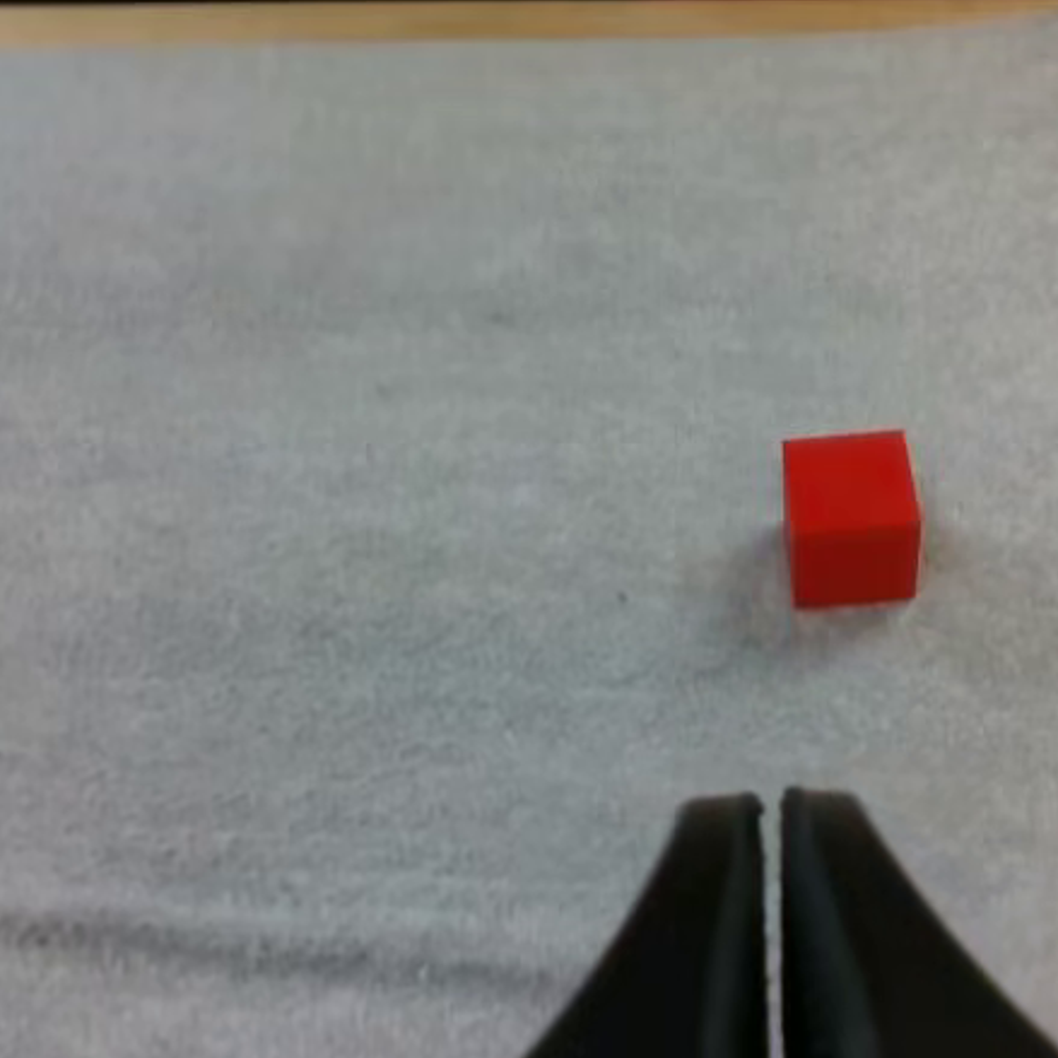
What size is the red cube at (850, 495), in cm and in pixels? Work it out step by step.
True size ≈ 5.2 cm
Opposite edges: (845, 434), (859, 602)
Size in pixels = √((859 - 845)² + (602 - 434)²) = 169 px
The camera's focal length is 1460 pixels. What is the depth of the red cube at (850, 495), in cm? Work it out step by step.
Depth = focal length × true size / size in pixels = 1460 × 5.2 / 169 = 44.9 cm
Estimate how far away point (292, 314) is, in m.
0.56
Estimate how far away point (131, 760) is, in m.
0.44
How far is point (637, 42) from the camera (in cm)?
64.7
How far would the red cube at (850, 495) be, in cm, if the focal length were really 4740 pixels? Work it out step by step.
Depth = focal length × true size / size in pixels = 4740 × 5.2 / 169 = 145.8 cm
